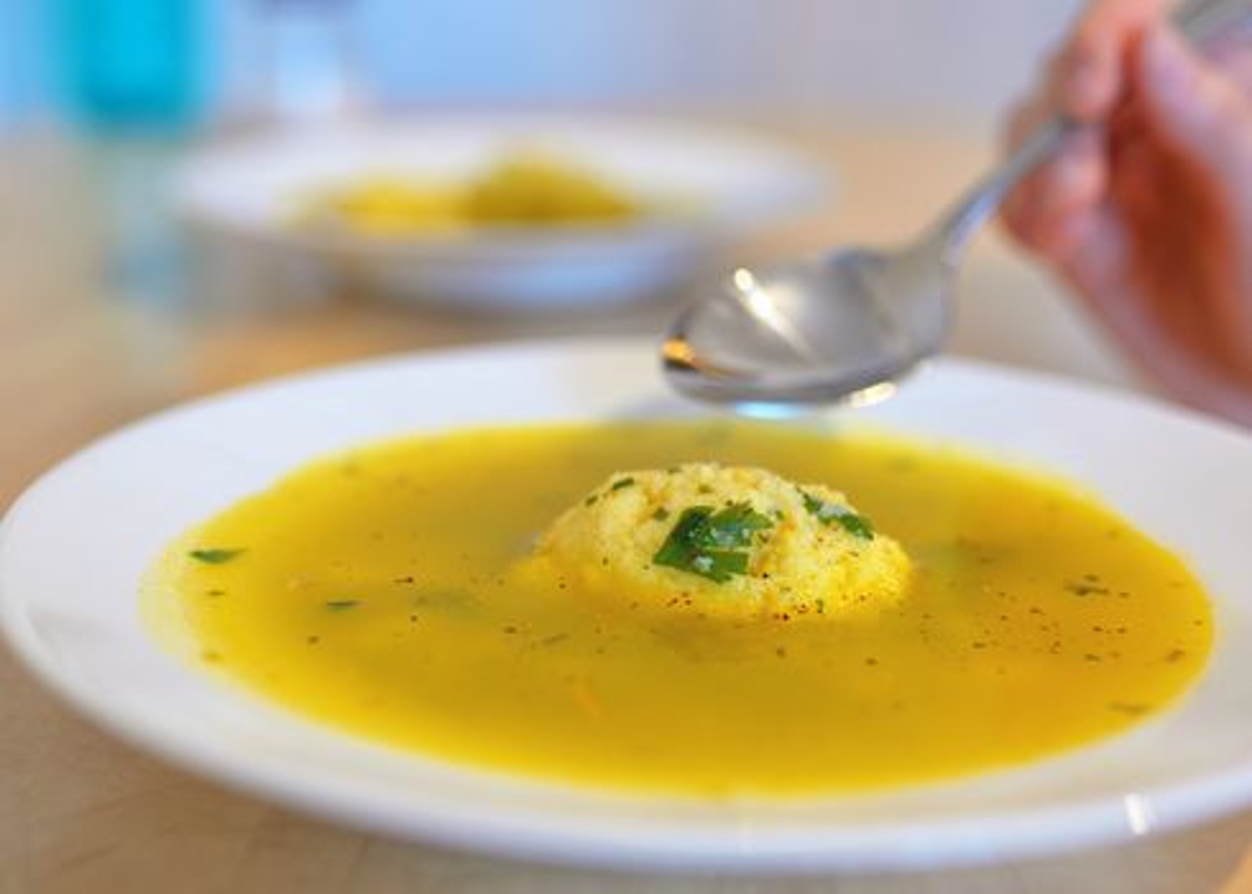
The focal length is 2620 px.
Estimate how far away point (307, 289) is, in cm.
77.5
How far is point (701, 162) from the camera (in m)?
0.89
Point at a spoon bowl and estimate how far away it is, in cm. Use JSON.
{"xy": [813, 330], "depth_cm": 60.8}
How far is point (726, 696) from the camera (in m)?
0.45
